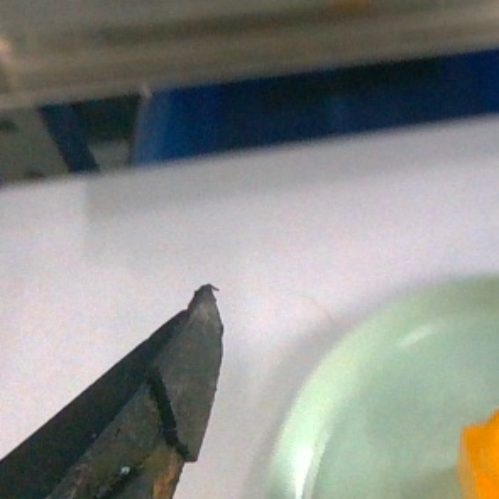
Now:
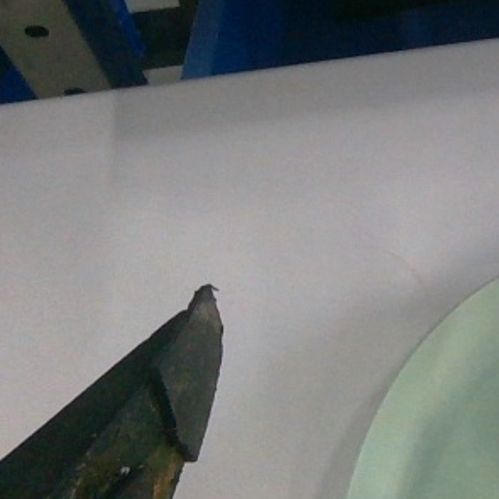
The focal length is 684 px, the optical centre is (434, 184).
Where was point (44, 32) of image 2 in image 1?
[12, 125]
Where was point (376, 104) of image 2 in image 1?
[296, 183]
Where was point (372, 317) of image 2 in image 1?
[292, 344]
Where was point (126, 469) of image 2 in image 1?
on the gripper
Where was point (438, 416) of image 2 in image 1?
[339, 411]
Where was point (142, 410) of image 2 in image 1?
on the gripper
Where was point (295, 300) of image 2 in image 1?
[232, 334]
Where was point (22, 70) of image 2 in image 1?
out of view
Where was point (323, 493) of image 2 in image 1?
[253, 471]
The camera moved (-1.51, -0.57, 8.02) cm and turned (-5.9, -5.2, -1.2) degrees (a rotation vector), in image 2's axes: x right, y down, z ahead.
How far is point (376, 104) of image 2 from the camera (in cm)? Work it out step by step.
Same point in image 1: (296, 183)
Lens distortion: small
Without the rotation = (296, 183) rotated by (5.9, 5.2, 1.2) degrees = (360, 111)
Disparity in x = 360 - 376 = -16 px
Pixels from centre = 360 - 434 = -74 px
Depth = (focal length * move right - pixels from centre * move ahead) / disparity = (684 * (-1.51) - (-74) * 8.02) / (-16) = (-1032.84 - (-593.48)) / (-16) = -439.36 / (-16) = 27.5 cm
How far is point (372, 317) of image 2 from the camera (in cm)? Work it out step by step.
Same point in image 1: (292, 344)
Lens distortion: small
Without the rotation = (292, 344) rotated by (5.9, 5.2, 1.2) degrees = (355, 267)
Disparity in y = 267 - 317 = -50 px
Pixels from centre = 267 - 184 = 83 px
Depth = (focal length * move down - pixels from centre * move ahead) / disparity = (684 * (-0.57) - 83 * 8.02) / (-50) = (-389.88 - 665.66) / (-50) = -1055.54 / (-50) = 21.1 cm
